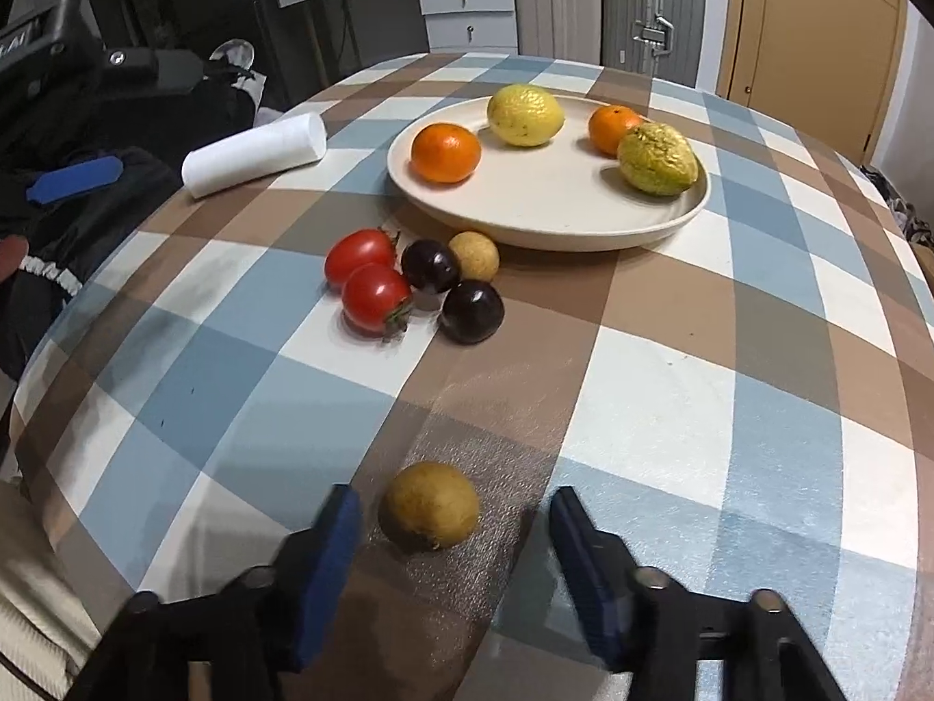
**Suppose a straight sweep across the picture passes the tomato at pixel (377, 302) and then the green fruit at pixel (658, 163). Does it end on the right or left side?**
Right.

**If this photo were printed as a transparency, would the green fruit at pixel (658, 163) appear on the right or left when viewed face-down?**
Left.

